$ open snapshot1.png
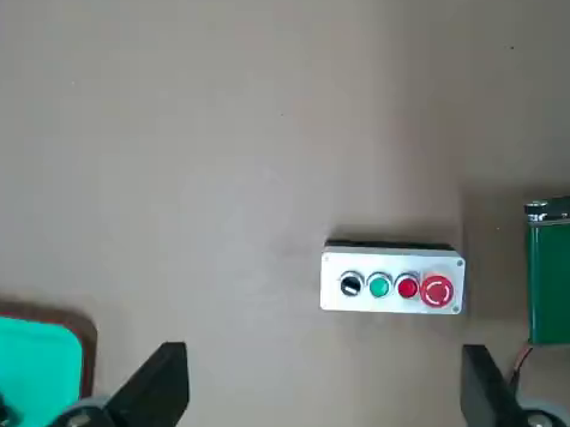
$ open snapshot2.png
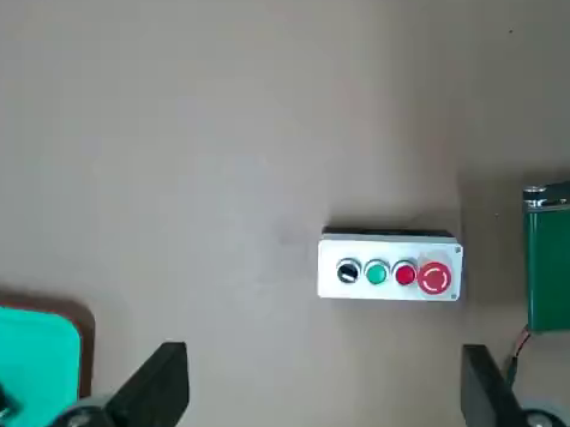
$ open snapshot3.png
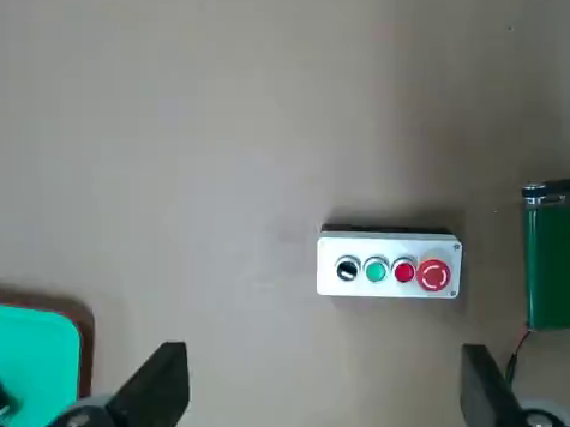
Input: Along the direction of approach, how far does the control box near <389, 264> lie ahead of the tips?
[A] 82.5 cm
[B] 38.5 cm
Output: B
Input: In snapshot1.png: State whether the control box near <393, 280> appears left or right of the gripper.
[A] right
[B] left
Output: A
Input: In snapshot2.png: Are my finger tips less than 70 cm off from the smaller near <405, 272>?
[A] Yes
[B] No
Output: A
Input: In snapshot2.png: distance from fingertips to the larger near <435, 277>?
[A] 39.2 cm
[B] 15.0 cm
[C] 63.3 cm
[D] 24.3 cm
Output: A
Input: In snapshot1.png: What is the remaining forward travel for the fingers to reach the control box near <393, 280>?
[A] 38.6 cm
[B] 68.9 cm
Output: A
